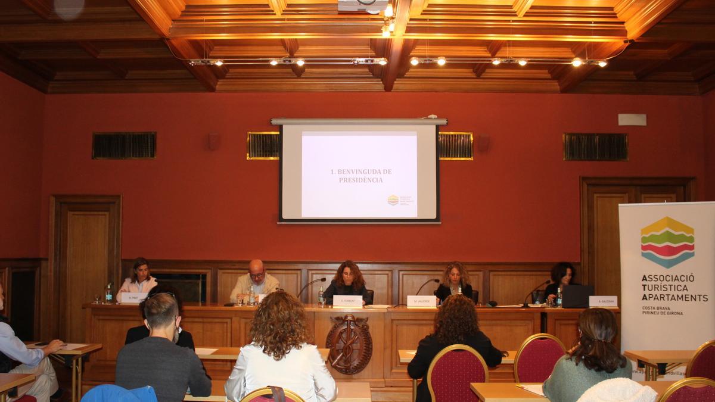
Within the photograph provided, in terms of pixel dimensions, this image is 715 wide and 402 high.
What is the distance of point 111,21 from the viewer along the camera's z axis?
6.06 m

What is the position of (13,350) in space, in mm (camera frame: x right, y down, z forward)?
(-2354, 1023, 4059)

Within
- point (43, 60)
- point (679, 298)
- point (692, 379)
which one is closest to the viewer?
point (692, 379)

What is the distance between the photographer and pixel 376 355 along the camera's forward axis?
5793 millimetres

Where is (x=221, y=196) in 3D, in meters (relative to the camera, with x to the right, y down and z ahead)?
(-1.80, -0.06, 7.86)

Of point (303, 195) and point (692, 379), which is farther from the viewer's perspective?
point (303, 195)

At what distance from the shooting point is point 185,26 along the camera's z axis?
5965mm

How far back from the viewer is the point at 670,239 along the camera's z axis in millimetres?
5711

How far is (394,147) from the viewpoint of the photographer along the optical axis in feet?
25.3

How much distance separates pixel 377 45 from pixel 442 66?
120 centimetres

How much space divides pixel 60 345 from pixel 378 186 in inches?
167

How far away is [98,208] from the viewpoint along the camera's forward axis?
313 inches

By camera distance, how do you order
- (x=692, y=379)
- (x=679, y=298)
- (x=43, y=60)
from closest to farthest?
(x=692, y=379)
(x=679, y=298)
(x=43, y=60)

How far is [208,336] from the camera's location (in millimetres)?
6066

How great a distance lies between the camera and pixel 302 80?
25.7 feet

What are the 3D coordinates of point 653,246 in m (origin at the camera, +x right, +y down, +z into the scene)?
(2.87, 0.44, 5.76)

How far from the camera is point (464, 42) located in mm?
6777

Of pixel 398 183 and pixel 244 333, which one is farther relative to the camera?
pixel 398 183

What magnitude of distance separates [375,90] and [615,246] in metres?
3.80

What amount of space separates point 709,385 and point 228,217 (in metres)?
6.17

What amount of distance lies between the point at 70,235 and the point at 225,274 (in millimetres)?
2203

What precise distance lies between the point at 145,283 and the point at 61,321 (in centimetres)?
191
